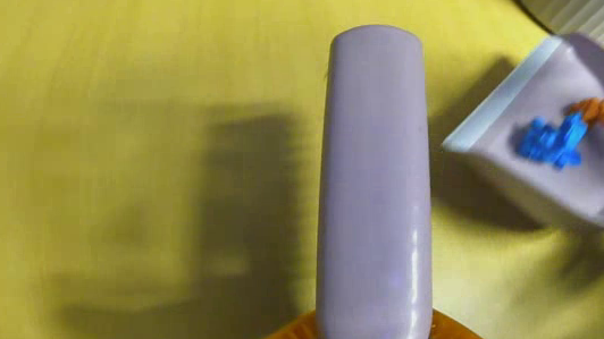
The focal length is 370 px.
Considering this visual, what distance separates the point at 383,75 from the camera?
12.4 centimetres

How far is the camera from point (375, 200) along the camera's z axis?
11.0 centimetres

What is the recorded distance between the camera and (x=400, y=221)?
10.7 cm

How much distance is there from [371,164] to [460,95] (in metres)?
0.152

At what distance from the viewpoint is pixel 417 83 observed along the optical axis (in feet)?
0.413

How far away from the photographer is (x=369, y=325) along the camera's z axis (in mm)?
97

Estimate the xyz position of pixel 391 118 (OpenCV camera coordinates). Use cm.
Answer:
(3.0, -2.0, 11.8)

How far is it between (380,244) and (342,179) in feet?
0.086

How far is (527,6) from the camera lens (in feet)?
0.947

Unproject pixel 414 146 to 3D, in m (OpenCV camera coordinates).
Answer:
(0.037, -0.008, 0.116)

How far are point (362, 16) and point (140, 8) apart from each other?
160 mm

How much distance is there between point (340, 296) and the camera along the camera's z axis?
4.03 inches

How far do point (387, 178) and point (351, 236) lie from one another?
0.024 metres

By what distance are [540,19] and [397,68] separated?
294 mm

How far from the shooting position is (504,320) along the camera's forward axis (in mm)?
176

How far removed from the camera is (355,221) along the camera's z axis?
0.357 ft

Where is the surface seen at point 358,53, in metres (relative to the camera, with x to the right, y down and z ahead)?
(0.020, -0.050, 0.130)
